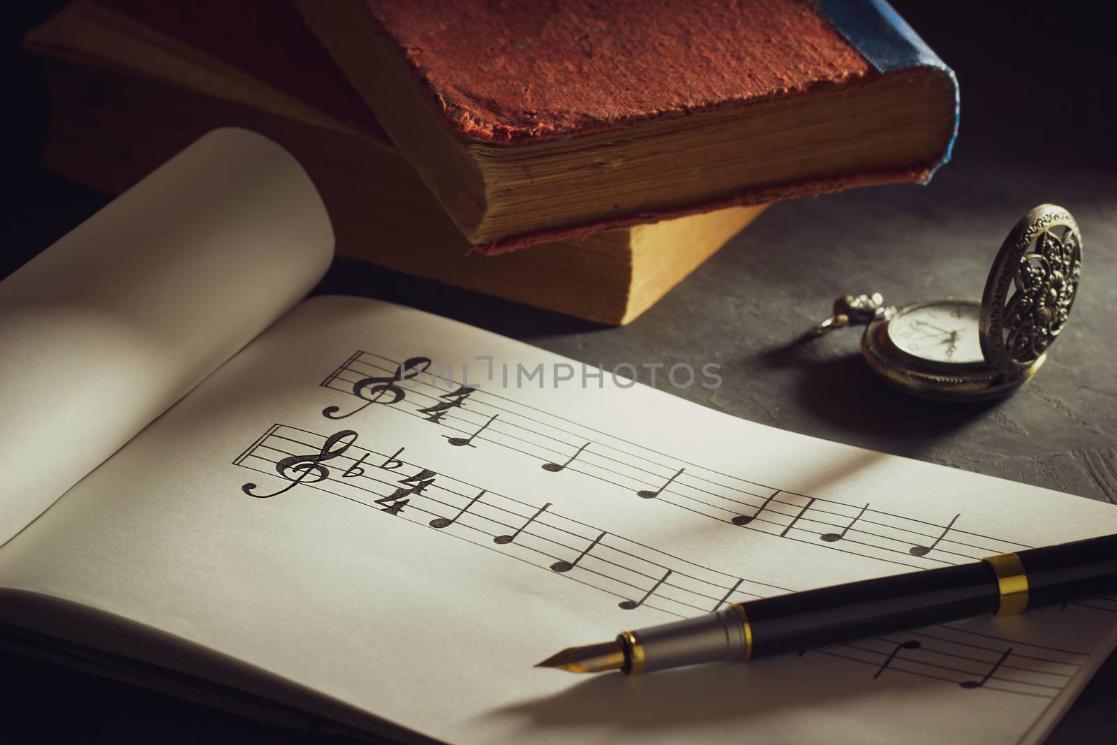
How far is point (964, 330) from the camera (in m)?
0.90
